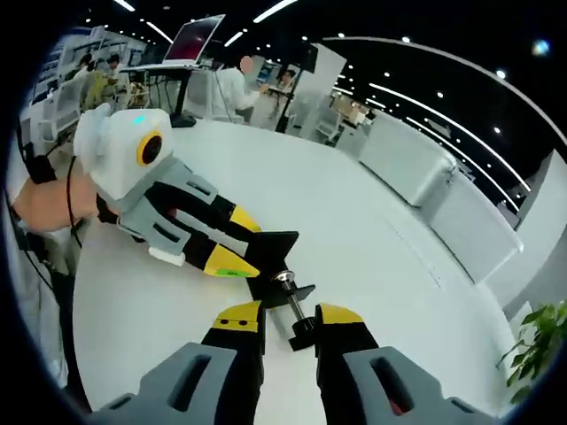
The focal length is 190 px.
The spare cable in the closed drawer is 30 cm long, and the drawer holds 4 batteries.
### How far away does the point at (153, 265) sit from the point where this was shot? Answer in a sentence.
The z-distance from the camera to the point at (153, 265) is 14.1 cm.

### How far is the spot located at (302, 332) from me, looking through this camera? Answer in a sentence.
The spot located at (302, 332) appears at a camera distance of 11.2 cm.

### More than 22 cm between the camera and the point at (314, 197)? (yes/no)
yes

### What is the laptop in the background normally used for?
It is normally used for computing tasks such as typing, browsing and running programs.

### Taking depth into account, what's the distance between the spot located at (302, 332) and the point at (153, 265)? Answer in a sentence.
The estimated distance from the point at (153, 265) to the spot located at (302, 332) is 15.0 cm.

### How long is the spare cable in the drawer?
The spare cable in the drawer is 30 cm long.

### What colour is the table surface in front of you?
White

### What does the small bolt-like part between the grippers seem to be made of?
Shiny metal

